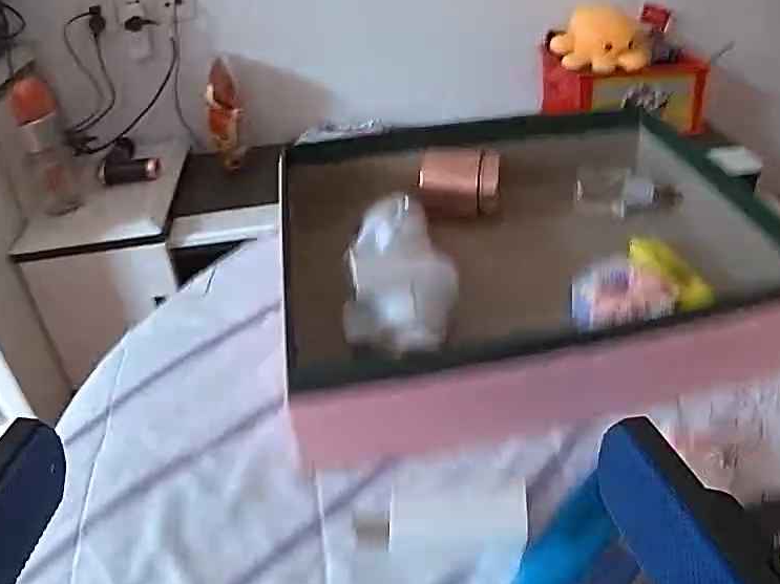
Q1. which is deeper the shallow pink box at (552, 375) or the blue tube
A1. shallow pink box

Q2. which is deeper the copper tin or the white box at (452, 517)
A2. copper tin

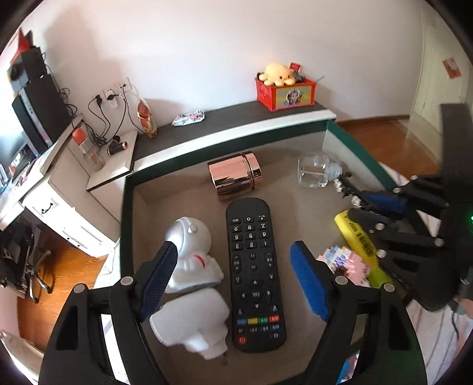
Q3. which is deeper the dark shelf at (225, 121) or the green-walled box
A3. dark shelf

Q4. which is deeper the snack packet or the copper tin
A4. snack packet

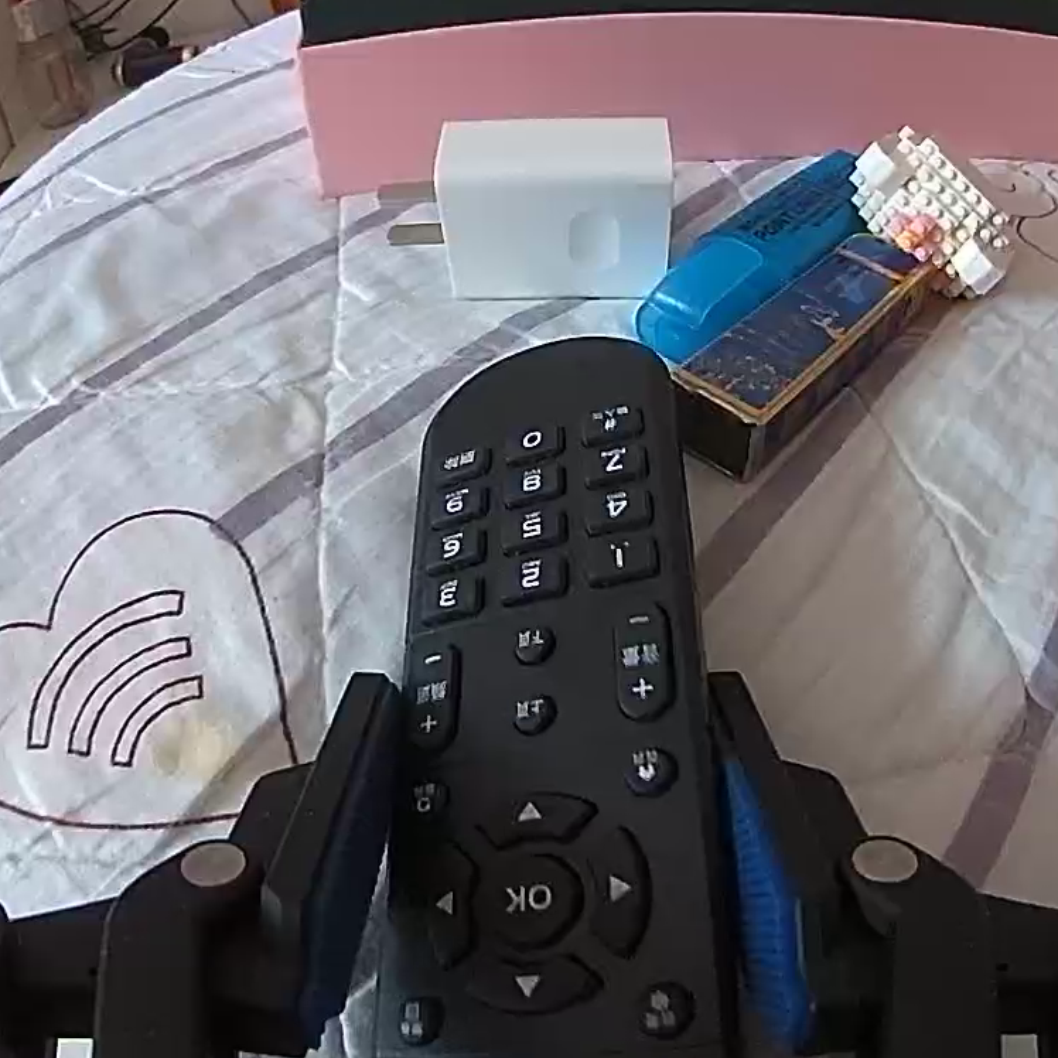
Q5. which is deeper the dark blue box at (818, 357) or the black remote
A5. dark blue box

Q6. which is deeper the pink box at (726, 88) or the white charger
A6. pink box

